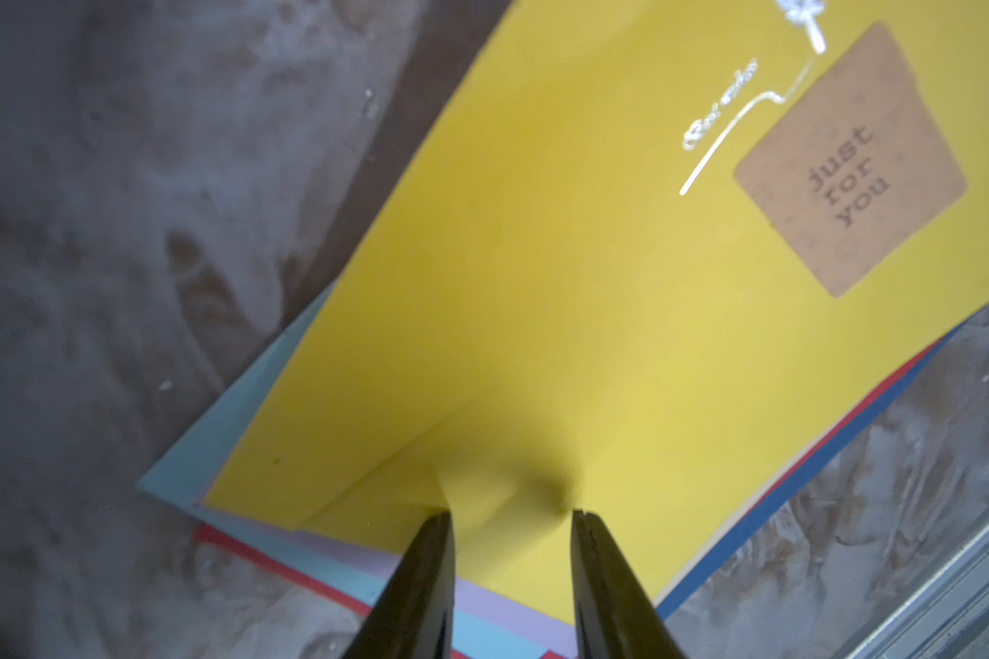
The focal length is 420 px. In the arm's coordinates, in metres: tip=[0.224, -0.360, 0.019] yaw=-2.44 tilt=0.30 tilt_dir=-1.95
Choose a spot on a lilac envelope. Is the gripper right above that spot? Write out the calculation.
Lilac envelope: pixel (504, 606)
Spot straight below the gripper: (513, 534)
Error right in the image ≈ -0.001 m
Error up in the image ≈ -0.023 m
Image right, in the arm's axes = (cos(yaw), sin(yaw)) = (cos(-2.44), sin(-2.44)) = (-0.764, -0.645)
Image up, in the arm's axes = (-sin(yaw), cos(yaw)) = (0.645, -0.764)
Move = error right · image right + error up · image up = -0.001 · (-0.764, -0.645) + (-0.023) · (0.645, -0.764) = (-0.014, 0.018) m
Target = tip + move = (0.224, -0.360) + (-0.014, 0.018) = (0.210, -0.342) m
Length of the move = √((-0.014)² + 0.018²) = 0.023 m
Lined up (within 0.02 m)? 0.023 ≥ 0.02, so no
